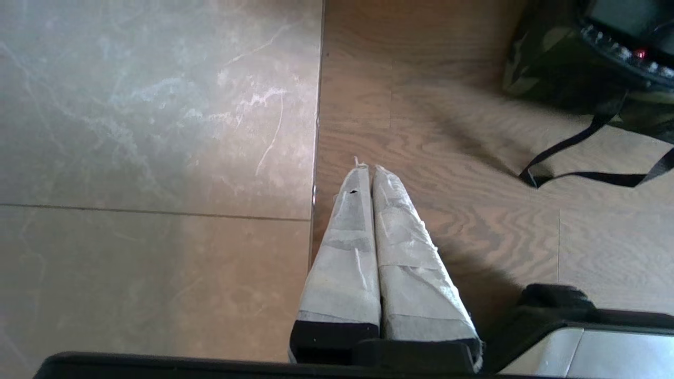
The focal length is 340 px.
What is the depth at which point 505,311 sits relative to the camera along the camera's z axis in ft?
1.974

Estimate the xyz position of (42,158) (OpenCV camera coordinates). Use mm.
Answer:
(-509, -62, 585)

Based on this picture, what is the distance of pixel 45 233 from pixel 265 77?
0.462 meters

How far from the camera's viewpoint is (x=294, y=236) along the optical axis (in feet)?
1.940

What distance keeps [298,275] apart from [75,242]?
0.382 m

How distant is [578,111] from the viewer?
600 mm

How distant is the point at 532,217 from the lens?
609 millimetres

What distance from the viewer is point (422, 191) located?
2.002ft

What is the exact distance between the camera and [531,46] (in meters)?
0.562

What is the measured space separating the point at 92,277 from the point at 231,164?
0.984ft

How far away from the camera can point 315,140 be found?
61.1 cm

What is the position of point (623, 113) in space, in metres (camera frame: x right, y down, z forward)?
(0.435, -0.124, 0.517)

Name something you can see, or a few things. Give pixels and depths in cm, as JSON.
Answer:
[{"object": "camouflage bag", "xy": [532, 68], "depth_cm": 55.3}]

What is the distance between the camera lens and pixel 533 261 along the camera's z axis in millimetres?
605

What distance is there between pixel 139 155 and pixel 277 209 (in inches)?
10.06
